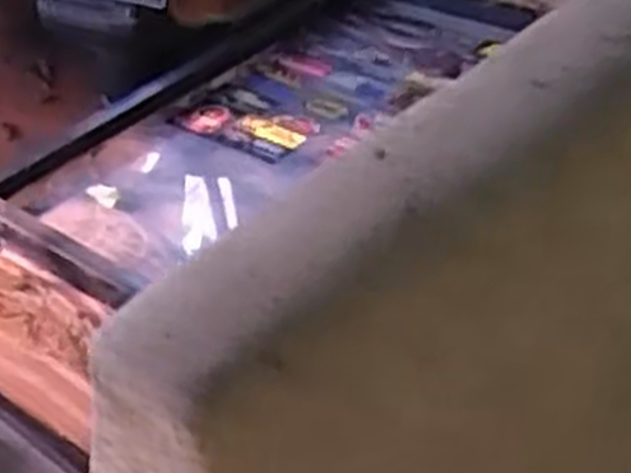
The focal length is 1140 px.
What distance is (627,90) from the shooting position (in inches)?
28.39

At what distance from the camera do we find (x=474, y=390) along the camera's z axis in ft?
2.36

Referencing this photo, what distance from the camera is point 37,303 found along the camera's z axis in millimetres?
1131

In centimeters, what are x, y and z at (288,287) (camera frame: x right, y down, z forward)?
(-1.5, 2.6, 58.2)

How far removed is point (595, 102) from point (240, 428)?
0.985 feet

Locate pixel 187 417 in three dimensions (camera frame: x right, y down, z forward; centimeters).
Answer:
(-6.2, 8.8, 54.6)

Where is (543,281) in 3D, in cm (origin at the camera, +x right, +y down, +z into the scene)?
(13.5, 2.8, 72.3)

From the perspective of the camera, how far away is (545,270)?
71.8 centimetres

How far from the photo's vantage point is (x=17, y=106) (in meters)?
2.16

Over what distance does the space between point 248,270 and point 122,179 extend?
2.566ft

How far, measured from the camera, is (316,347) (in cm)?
57.7

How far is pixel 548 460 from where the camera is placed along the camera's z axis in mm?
866

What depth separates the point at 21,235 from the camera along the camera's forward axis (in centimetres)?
121.2

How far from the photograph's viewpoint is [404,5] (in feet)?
5.24
